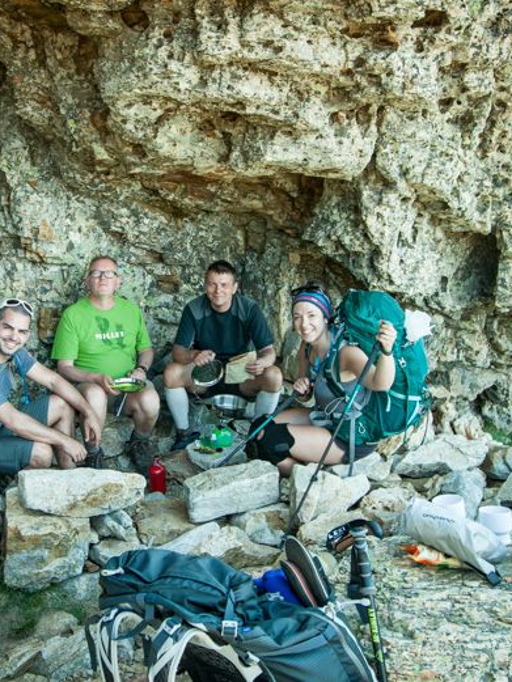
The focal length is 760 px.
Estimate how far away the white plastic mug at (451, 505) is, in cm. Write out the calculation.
Edges: (431, 499), (466, 516)
Physical span ≈ 25.0 cm
Span in pixels = √((466 - 431)² + (516 - 499)²) = 39 px
Distance = focal length × physical span / span in pixels = 760 × 25.0 / 39 = 487.2 cm
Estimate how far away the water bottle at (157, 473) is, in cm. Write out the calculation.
Edges: (157, 457), (157, 492)
Physical span ≈ 32.0 cm
Span in pixels = 492 - 457 = 35 px
Distance = focal length × physical span / span in pixels = 760 × 32.0 / 35 = 694.9 cm
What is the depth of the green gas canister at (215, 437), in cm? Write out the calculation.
Edges: (200, 440), (234, 437)
Physical span ≈ 32.0 cm
Span in pixels = √((234 - 200)² + (440 - 437)²) = 34 px
Distance = focal length × physical span / span in pixels = 760 × 32.0 / 34 = 715.3 cm
